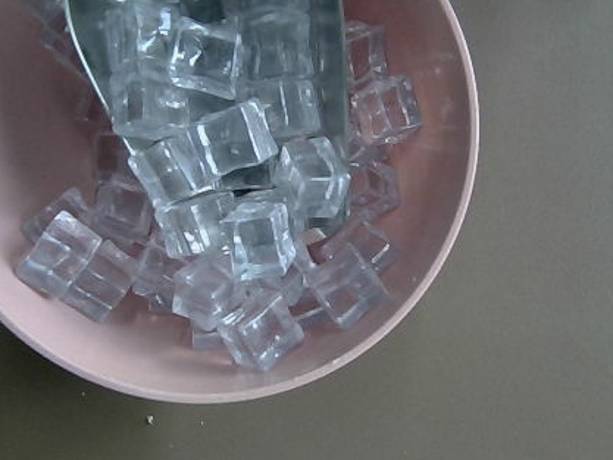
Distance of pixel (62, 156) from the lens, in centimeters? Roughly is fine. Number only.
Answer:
31
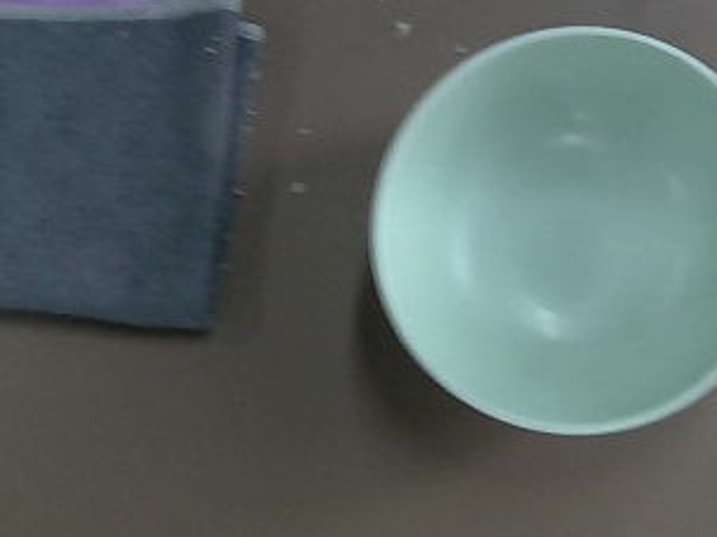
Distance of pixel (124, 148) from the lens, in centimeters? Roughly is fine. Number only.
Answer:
42
